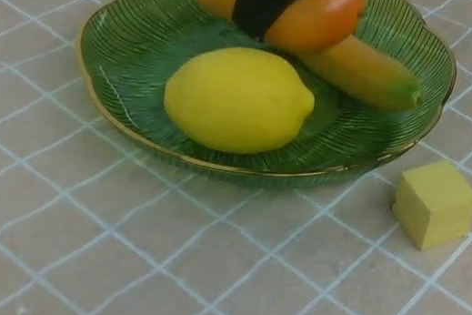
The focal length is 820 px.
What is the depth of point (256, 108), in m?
0.48
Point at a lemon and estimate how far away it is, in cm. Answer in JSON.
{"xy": [239, 98], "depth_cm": 47.9}
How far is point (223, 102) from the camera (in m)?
0.48
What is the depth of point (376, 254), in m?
0.48
